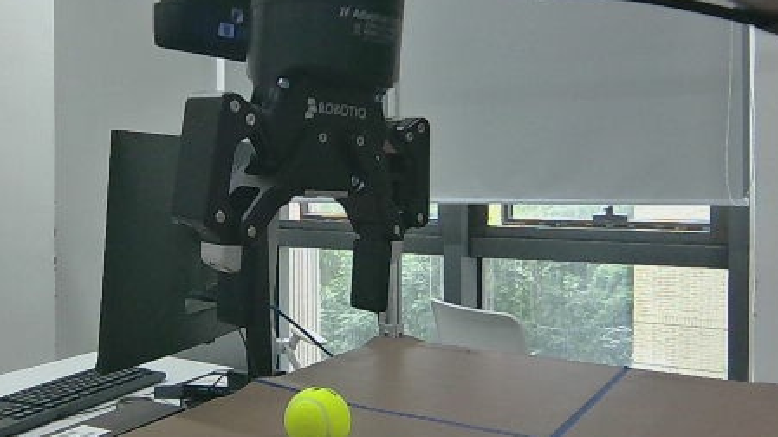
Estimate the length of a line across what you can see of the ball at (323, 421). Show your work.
True size ≈ 6.8 cm
Opposite edges: (285, 421), (350, 421)
Size in pixels = 350 - 285 = 65 px
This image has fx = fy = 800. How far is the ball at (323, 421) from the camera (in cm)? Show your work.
Depth = focal length * true size / size in pixels = 800 * 6.8 / 65 = 83.7 cm
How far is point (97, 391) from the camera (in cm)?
137.3
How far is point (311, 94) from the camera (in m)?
0.358
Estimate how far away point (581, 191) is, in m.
2.316
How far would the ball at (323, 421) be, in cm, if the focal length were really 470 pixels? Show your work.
Depth = focal length * true size / size in pixels = 470 * 6.8 / 65 = 49.2 cm
